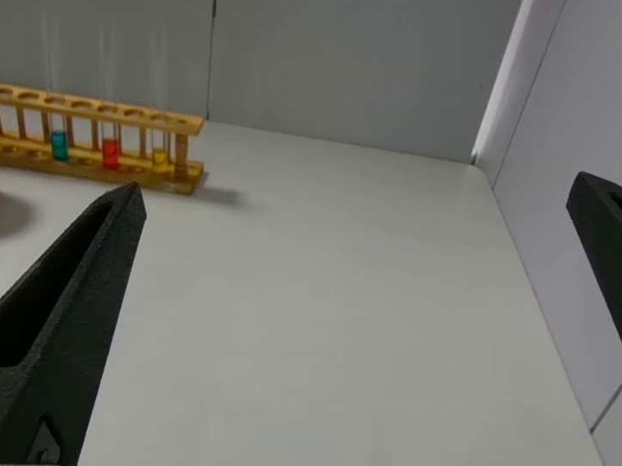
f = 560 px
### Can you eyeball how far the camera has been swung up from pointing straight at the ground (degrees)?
56

